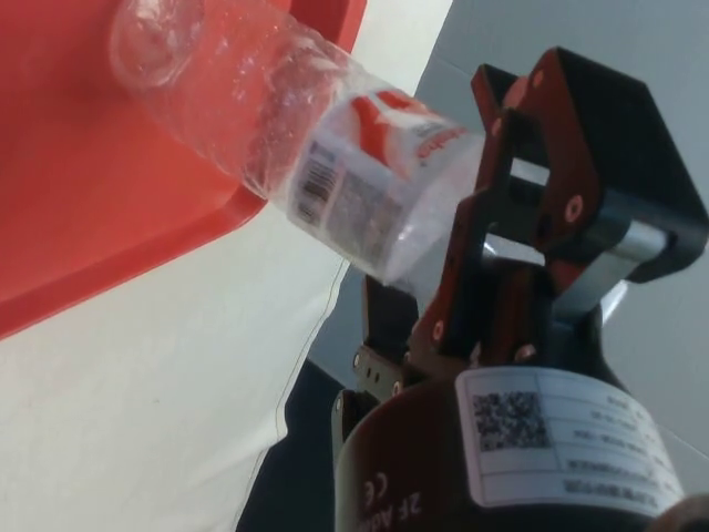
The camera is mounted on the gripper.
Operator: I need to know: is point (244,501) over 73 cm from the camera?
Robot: Yes.
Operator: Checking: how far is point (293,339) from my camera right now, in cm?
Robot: Around 74.4 cm.
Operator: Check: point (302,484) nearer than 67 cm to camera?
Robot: No.
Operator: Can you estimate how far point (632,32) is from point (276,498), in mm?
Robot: Around 902 mm.
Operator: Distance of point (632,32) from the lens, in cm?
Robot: Around 100.1 cm.
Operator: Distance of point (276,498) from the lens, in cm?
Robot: Around 109.8 cm.
